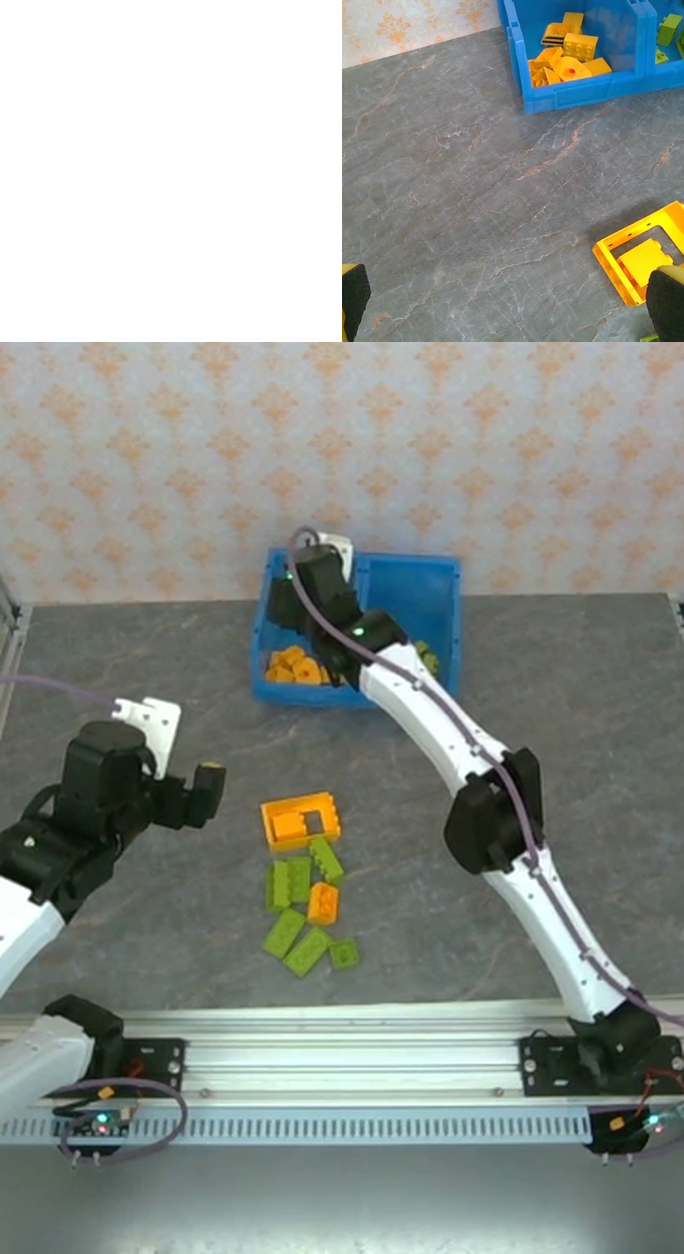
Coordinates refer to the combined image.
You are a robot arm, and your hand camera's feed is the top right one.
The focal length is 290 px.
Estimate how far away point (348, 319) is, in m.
0.084
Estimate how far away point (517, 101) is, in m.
0.430
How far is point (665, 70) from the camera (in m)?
0.354
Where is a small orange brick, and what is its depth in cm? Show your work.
Position in the image: (646, 258)
Edge pixels: (630, 275), (664, 253)
Apparent span = √((664 - 630)² + (275 - 253)²) = 40 px
Physical span ≈ 3.9 cm
Depth = focal length · physical span / apparent span = 290 · 3.9 / 40 = 28.3 cm
